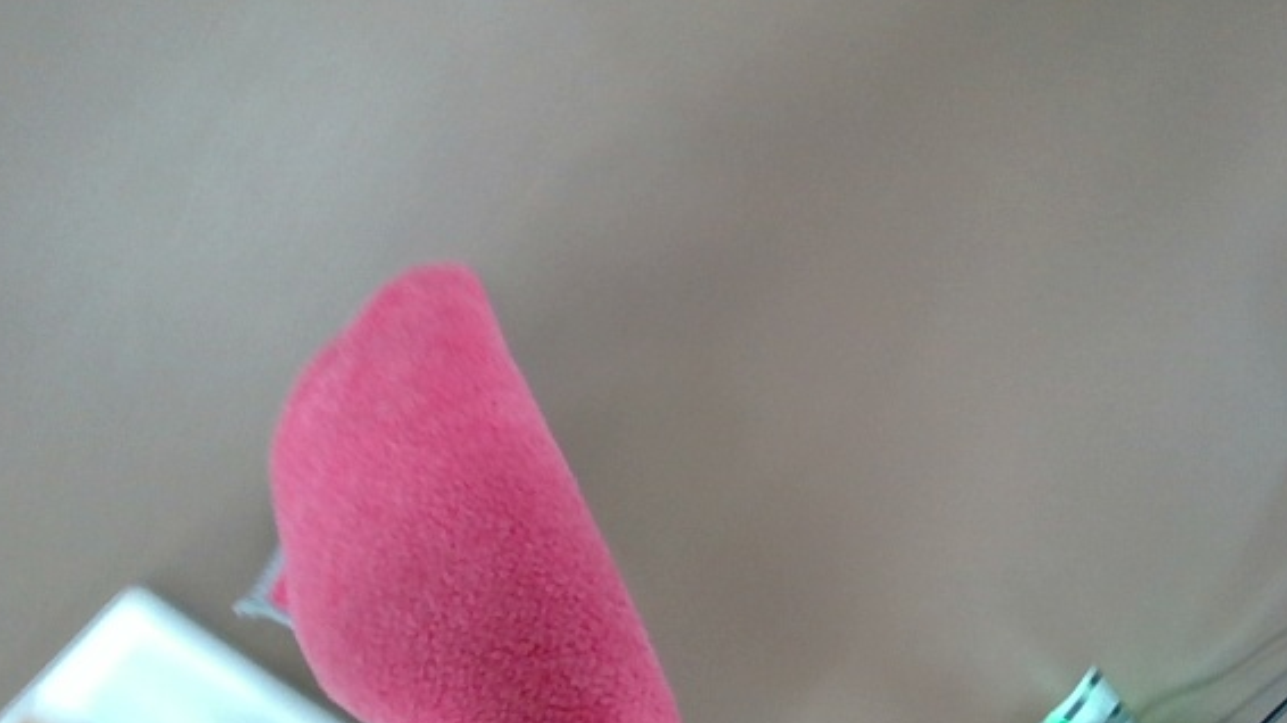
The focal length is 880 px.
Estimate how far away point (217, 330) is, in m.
0.404
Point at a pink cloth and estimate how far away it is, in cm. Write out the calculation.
Position in the image: (474, 587)
Edge pixels: (313, 669), (599, 530)
Apparent size = sqrt((599 - 313)^2 + (669 - 530)^2) = 318 px
Real size: about 5.7 cm
Depth = focal length * real size / apparent size = 880 * 5.7 / 318 = 15.8 cm
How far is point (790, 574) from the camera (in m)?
0.536
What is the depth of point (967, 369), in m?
0.556
